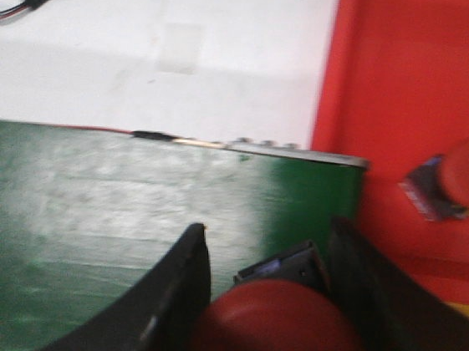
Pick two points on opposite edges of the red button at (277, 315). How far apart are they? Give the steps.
Physical size ≈ 2.9 cm
Edges: (204, 315), (342, 315)
Apparent size = 342 - 204 = 138 px
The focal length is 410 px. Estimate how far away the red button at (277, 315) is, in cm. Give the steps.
Distance from the camera = focal length × physical size / apparent size = 410 × 2.9 / 138 = 8.6 cm
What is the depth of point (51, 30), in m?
0.329
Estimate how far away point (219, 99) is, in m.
0.306
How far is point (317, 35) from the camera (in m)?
0.318
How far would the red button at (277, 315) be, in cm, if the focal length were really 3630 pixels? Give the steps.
Distance from the camera = focal length × physical size / apparent size = 3630 × 2.9 / 138 = 76.3 cm
